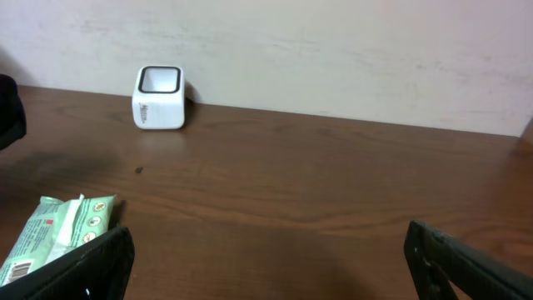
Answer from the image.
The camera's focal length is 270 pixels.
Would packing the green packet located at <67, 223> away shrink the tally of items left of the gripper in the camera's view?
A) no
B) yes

B

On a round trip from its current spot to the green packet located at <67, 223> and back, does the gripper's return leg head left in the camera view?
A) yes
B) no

B

